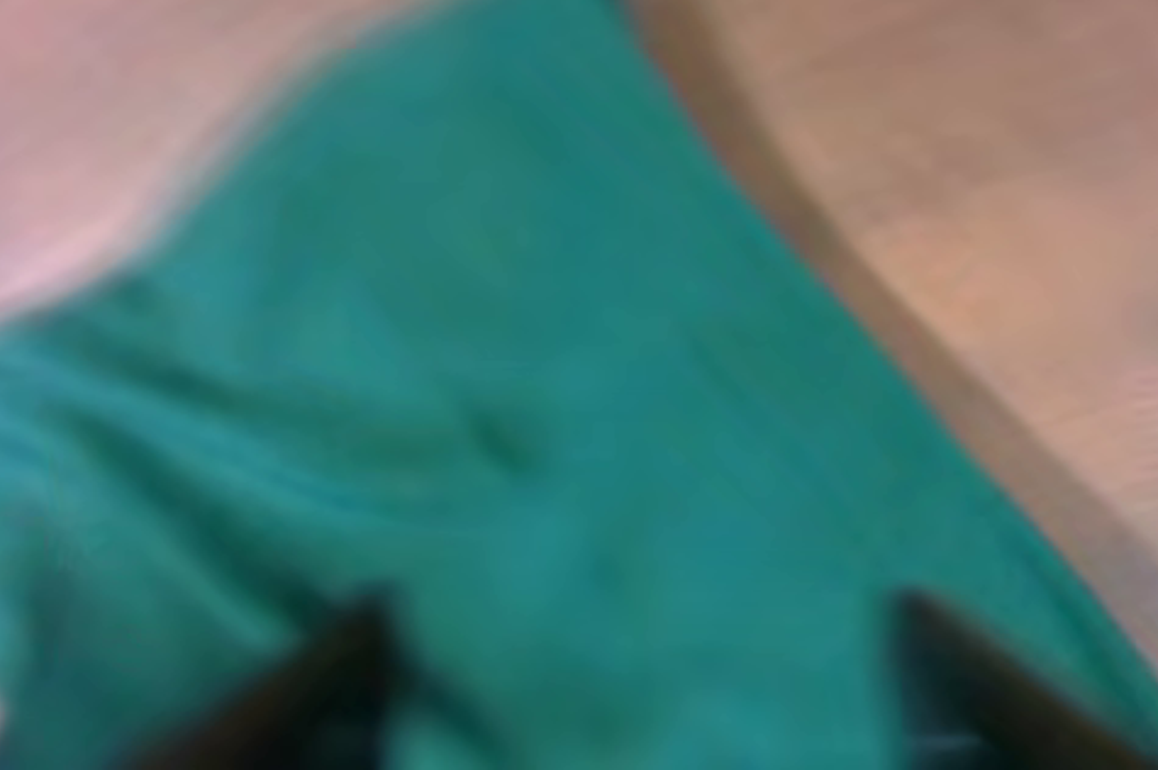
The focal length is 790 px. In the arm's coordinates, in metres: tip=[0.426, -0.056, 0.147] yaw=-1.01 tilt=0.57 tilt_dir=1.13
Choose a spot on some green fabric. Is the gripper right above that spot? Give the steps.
Green fabric: pixel (476, 381)
Spot straight below the gripper: (830, 467)
Error right in the image ≈ -0.126 m
Error up in the image ≈ 0.025 m
Image right, in the arm's axes = (cos(yaw), sin(yaw)) = (cos(-1.01), sin(-1.01)) = (0.532, -0.847)
Image up, in the arm's axes = (-sin(yaw), cos(yaw)) = (0.847, 0.532)
Move = error right * image right + error up * image up = -0.126 * (0.532, -0.847) + 0.025 * (0.847, 0.532) = (-0.046, 0.120) m
Target = tip + move = (0.426, -0.056) + (-0.046, 0.120) = (0.380, 0.064) m
Distance to move = sqrt((-0.046)^2 + 0.120^2) = 0.129 m
Lined up (within 0.02 m)? 0.129 >= 0.02, so no
